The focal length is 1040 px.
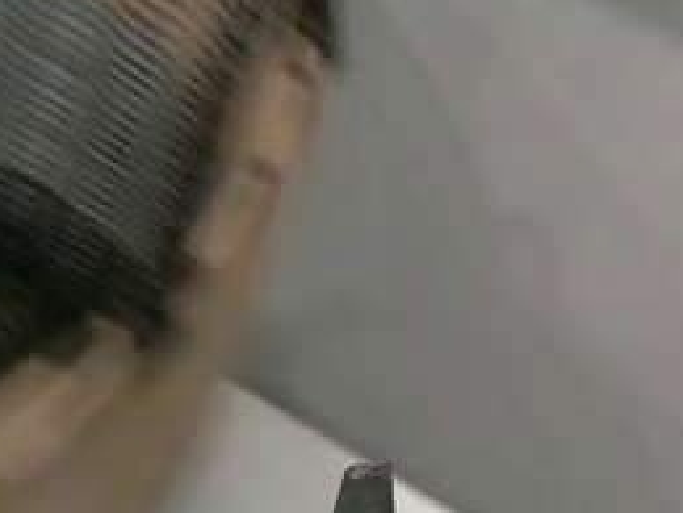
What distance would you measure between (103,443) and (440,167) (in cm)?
38.0

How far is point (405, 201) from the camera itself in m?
0.652

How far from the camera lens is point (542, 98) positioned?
1.841 ft

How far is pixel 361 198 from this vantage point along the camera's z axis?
26.69 inches

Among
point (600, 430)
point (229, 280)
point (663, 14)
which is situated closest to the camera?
point (229, 280)

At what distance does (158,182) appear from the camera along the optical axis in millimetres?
544

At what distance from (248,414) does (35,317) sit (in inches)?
4.99

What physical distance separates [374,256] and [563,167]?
165 mm

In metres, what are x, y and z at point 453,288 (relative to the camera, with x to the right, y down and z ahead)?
(0.073, 0.020, 0.668)

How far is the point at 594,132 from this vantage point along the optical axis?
1.818ft

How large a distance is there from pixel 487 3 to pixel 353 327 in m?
0.276

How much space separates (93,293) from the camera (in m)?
0.601

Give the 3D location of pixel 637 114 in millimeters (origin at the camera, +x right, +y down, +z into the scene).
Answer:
(157, -76, 535)

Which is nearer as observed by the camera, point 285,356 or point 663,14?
point 663,14

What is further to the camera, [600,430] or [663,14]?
[600,430]

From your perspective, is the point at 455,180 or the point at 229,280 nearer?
the point at 229,280

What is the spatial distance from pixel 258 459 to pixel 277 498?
27mm

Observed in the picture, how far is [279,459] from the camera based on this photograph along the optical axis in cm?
60.5

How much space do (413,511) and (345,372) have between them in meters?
0.227

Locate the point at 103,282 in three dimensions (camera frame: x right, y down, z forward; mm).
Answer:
(-126, 14, 595)

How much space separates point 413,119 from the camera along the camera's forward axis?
0.618 metres

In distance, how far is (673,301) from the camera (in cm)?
58.2

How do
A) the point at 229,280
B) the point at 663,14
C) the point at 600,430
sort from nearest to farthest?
the point at 229,280 < the point at 663,14 < the point at 600,430
